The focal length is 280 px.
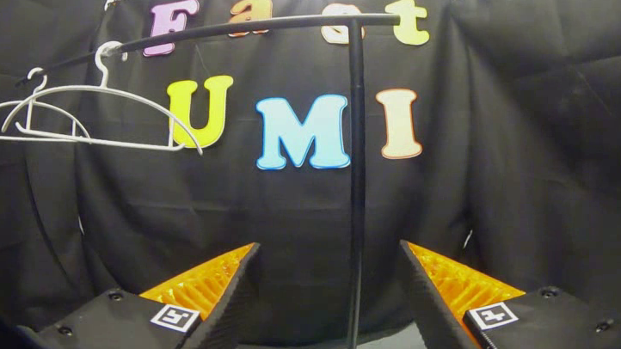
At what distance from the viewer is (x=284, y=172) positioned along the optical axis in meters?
0.995

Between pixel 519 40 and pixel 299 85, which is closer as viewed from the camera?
pixel 519 40

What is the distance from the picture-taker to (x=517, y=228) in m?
0.652

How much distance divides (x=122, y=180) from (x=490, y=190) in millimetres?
1381

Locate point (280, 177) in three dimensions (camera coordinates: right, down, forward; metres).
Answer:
(-0.107, 0.014, 0.996)

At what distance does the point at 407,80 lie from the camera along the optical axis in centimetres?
96.2

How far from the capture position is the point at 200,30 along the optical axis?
1.019 feet

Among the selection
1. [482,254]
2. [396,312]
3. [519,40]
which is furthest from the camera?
[396,312]

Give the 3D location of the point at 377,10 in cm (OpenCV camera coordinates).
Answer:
(28.5, -79.8, 97.5)

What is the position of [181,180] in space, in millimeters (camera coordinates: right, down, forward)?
(-499, 45, 988)

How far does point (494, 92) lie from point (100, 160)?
5.138ft

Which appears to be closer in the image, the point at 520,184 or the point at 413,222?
the point at 520,184

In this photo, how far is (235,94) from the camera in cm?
99.5

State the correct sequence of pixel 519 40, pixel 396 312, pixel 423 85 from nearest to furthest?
pixel 519 40 < pixel 423 85 < pixel 396 312

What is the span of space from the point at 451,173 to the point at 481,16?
70.0cm

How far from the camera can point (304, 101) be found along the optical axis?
0.991m

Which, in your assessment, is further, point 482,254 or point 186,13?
point 186,13

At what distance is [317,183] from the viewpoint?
994 mm

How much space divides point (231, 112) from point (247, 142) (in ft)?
0.481

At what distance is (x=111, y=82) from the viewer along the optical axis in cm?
93.6

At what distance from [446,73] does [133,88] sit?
52.38 inches

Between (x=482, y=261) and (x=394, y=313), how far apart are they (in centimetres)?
52.9

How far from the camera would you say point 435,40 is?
0.928 meters
